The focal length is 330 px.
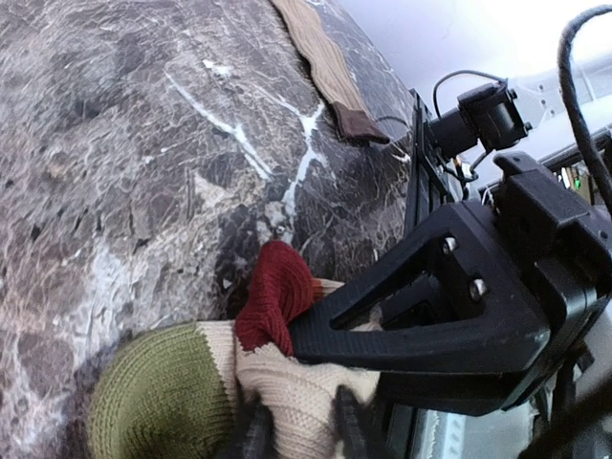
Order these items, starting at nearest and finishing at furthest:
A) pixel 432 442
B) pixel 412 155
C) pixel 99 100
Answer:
pixel 99 100 → pixel 432 442 → pixel 412 155

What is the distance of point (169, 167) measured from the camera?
0.376 ft

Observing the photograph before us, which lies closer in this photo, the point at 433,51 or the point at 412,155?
the point at 412,155

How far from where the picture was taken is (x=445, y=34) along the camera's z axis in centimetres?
50.6

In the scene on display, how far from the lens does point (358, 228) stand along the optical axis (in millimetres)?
199

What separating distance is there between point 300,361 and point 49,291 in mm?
73

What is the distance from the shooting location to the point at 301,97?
212mm

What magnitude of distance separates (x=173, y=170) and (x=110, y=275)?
0.048 m

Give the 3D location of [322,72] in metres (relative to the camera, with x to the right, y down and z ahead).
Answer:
(0.020, -0.130, 0.248)

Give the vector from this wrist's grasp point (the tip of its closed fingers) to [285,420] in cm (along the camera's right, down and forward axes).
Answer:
(-0.6, -0.5, -1.8)

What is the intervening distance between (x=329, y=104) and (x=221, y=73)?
0.345ft

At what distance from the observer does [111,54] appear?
0.358ft

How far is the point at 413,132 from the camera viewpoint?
16.32 inches

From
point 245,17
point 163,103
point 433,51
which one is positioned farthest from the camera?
point 433,51

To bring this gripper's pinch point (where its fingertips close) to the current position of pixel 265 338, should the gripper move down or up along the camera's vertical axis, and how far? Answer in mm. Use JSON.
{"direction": "up", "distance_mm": 22}

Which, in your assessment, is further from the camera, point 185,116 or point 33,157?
point 185,116

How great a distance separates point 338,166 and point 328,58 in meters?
0.136

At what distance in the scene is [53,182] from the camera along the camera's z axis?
3.11 inches

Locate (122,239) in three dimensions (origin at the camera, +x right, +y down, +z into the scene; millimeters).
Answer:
(-54, 3, 92)

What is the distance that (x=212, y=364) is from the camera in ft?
0.293

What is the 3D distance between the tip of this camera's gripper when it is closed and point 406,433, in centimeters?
10.5

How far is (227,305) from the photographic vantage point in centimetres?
11.1

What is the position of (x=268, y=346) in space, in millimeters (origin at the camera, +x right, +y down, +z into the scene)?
(-9, 34, 92)

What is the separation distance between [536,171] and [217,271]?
0.120m

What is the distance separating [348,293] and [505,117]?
0.388 metres

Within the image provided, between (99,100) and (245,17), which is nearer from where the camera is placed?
(99,100)

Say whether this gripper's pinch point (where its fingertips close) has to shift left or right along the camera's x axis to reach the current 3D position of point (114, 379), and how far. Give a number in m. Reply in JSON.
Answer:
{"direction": "left", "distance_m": 0.048}
